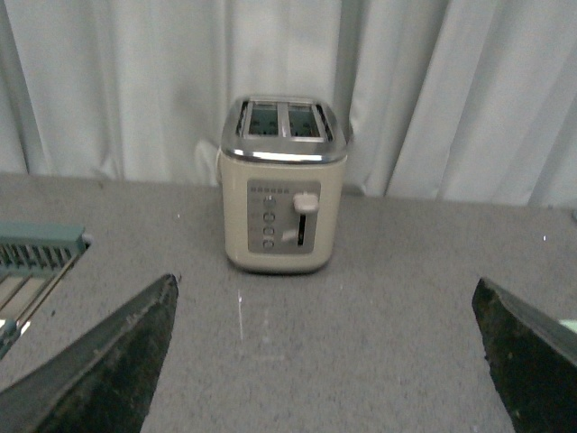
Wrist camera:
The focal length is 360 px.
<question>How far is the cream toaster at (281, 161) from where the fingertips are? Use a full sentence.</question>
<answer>From the fingertips, the distance to the cream toaster at (281, 161) comes to 0.307 meters.</answer>
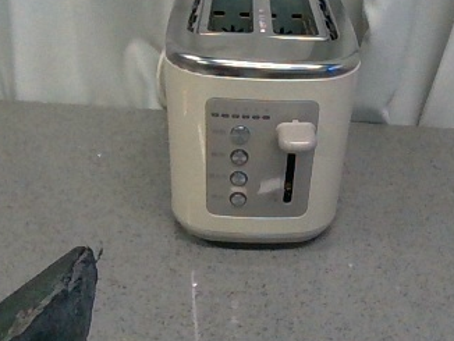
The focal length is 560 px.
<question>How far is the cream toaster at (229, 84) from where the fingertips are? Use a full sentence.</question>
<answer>From the fingertips, the distance to the cream toaster at (229, 84) comes to 0.312 meters.</answer>
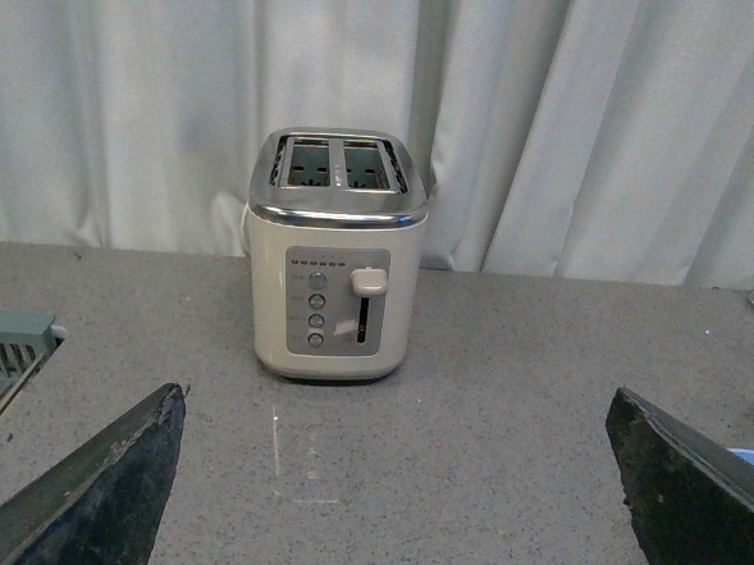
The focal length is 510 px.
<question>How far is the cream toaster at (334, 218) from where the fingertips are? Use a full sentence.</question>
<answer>From the fingertips, the distance to the cream toaster at (334, 218) comes to 0.307 meters.</answer>
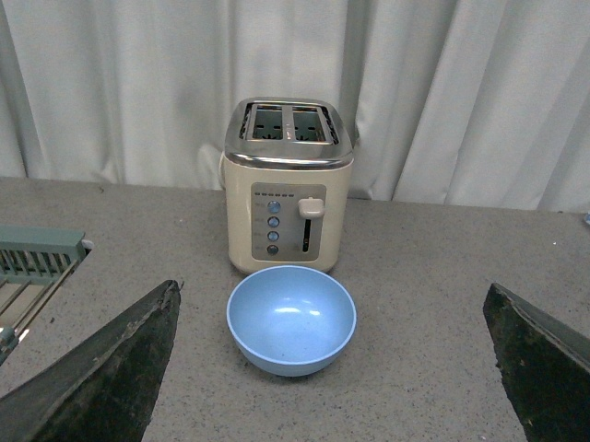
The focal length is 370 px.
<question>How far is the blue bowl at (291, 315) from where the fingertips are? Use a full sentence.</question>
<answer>From the fingertips, the distance to the blue bowl at (291, 315) comes to 0.354 meters.</answer>
